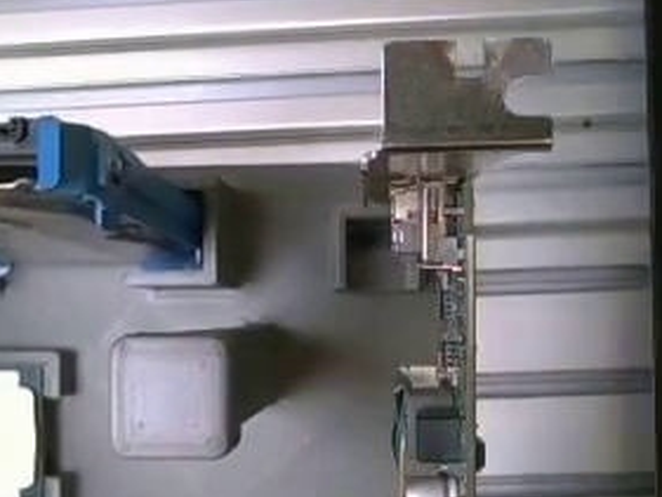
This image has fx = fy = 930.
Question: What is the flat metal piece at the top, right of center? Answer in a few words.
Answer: a metal mounting bracket

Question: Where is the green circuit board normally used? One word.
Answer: computer

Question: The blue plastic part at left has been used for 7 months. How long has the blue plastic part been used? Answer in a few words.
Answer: 7 months

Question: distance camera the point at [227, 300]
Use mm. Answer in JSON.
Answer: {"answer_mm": 359}

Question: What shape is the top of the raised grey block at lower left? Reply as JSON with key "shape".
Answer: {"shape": "rounded square"}

